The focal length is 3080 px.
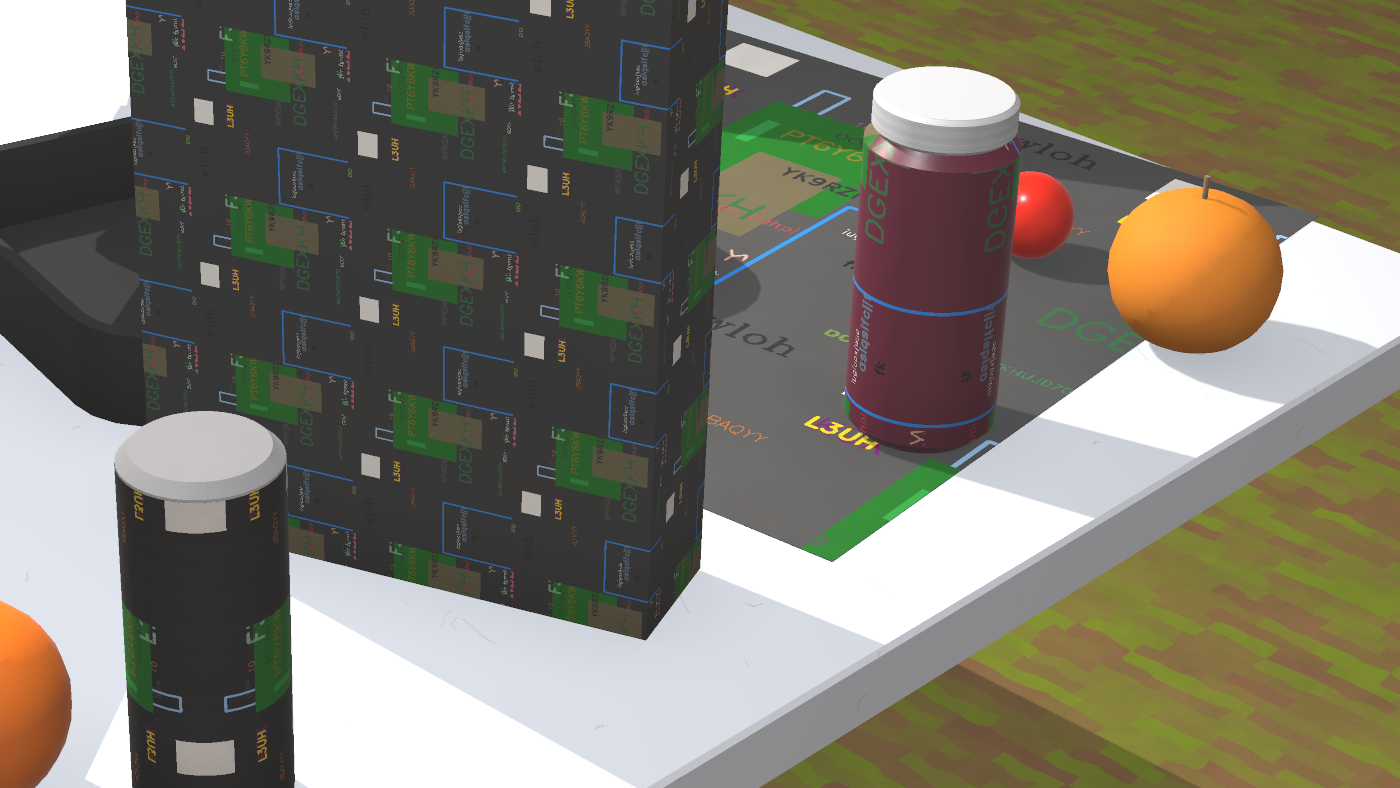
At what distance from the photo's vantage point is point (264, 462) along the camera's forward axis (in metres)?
0.95

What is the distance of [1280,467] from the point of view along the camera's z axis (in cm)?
250.8

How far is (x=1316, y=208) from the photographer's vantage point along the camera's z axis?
2.96 meters

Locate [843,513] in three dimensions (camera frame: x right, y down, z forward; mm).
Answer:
(56, 47, 1200)

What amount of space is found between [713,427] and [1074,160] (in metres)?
0.33

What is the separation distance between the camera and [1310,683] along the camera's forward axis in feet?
7.31

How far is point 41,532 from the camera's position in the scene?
3.816ft

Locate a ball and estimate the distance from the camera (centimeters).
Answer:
(1041, 216), 138.3 centimeters

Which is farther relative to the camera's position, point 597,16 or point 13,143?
point 13,143

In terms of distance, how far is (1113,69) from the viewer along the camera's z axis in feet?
10.65

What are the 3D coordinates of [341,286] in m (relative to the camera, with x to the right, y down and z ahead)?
(-0.128, -0.038, 1.094)

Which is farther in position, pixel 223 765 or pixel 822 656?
pixel 822 656

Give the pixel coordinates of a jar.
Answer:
(932, 258)

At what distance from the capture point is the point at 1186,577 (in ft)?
7.71

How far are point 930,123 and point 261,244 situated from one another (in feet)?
0.85

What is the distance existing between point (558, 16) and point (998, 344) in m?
0.29

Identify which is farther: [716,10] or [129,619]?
[716,10]

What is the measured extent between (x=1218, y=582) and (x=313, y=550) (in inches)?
51.70

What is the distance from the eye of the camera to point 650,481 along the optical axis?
1.08 m
